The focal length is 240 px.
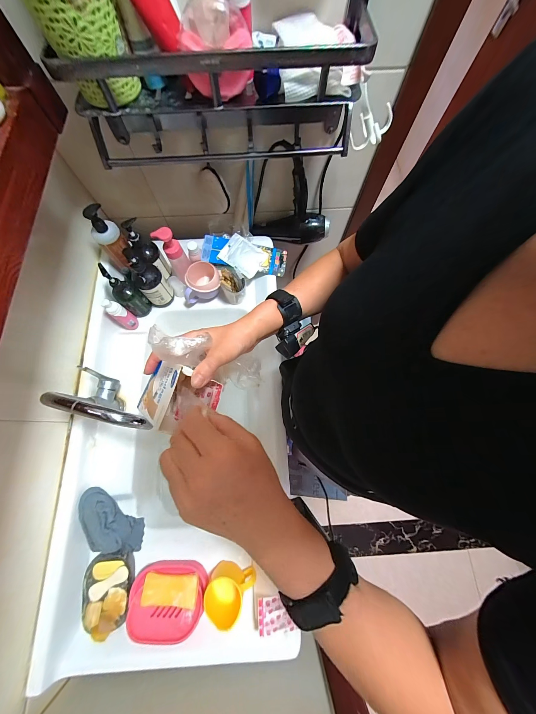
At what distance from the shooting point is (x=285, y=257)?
2.332 feet

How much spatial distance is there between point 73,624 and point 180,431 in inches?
24.80

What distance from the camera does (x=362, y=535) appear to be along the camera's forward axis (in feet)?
3.982

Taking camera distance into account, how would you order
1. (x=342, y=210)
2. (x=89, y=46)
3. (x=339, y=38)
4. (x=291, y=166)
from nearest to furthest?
(x=89, y=46)
(x=339, y=38)
(x=291, y=166)
(x=342, y=210)

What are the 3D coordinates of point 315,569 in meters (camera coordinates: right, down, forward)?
(0.039, 0.176, 0.199)

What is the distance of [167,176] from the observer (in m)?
0.681

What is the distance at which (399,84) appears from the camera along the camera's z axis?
1.621 feet

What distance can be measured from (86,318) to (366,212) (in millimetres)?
903

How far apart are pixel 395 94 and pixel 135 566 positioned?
1.177 m

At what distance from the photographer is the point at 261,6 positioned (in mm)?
402

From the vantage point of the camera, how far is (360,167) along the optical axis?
25.28 inches

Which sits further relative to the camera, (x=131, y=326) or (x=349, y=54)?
(x=131, y=326)

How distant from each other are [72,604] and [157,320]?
677 millimetres

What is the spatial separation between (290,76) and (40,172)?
1.346ft

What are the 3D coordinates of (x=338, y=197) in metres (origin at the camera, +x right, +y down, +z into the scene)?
(0.210, -0.478, 0.719)

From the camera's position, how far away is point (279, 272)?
0.709m

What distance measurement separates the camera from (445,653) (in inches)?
7.67

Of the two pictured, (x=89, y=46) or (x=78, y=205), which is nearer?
(x=89, y=46)

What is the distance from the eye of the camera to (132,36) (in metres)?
0.349

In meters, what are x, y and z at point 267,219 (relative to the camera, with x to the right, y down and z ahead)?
(-0.001, -0.442, 0.773)

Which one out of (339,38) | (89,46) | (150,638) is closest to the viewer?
(89,46)

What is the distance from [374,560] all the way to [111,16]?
180.6 centimetres

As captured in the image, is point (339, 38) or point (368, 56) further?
point (339, 38)
